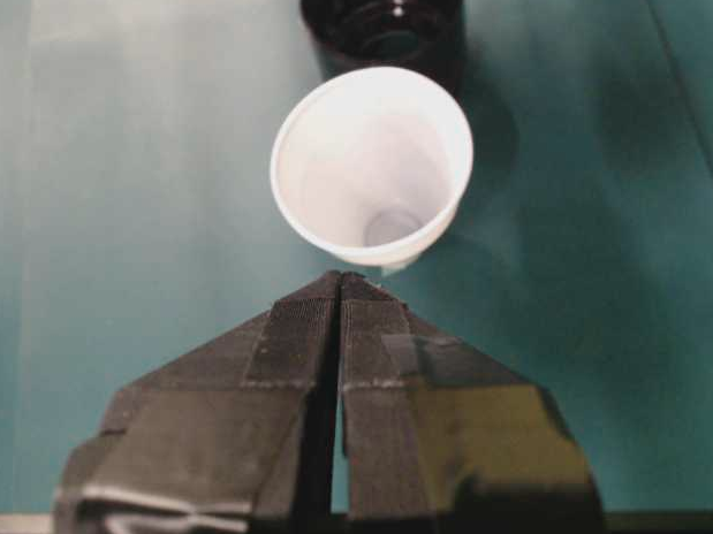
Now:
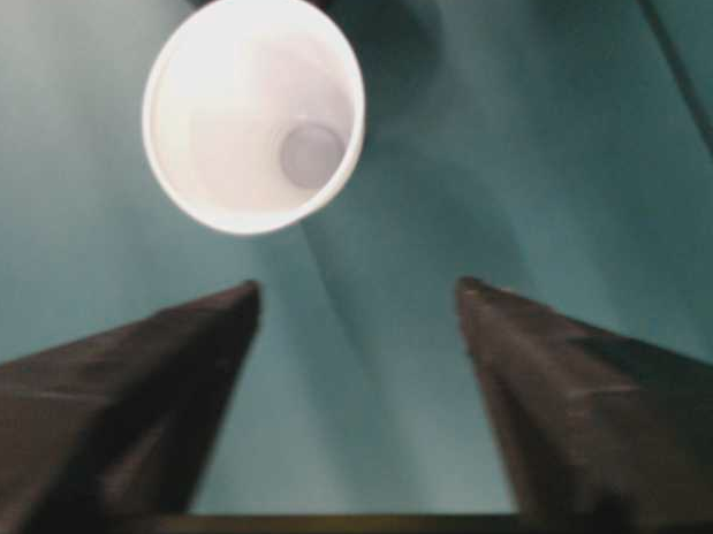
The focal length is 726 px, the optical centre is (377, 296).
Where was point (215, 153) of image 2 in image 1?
[319, 197]
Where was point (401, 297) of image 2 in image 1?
hidden
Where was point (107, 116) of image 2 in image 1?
[220, 168]
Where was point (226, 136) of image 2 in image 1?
[330, 188]
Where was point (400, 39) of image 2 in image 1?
[494, 161]
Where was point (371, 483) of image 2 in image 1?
out of view
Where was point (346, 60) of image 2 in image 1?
[458, 137]
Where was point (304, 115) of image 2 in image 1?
[396, 201]
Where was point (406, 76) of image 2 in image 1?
[493, 191]
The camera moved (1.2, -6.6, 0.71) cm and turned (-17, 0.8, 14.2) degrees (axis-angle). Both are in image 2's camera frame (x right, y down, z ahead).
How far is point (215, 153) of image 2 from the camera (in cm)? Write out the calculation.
In image 1: (319, 197)
Lens distortion: small
Without the rotation = (319, 197) rotated by (17, -0.8, -14.2) degrees = (250, -16)
Disparity in y = -16 − 153 = -169 px
Pixels from centre = -16 − 296 = -312 px
Depth = (focal length × move down − pixels from centre × move ahead) ÷ disparity = (726 × (-6.6) − (-312) × 0.71) ÷ (-169) = (-4791.6 − (-221.52)) ÷ (-169) = -4570.08 ÷ (-169) = 27.0 cm
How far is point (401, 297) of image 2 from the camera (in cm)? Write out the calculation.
In image 1: hidden, so can't triangulate
Depth ≈ 30.6 cm
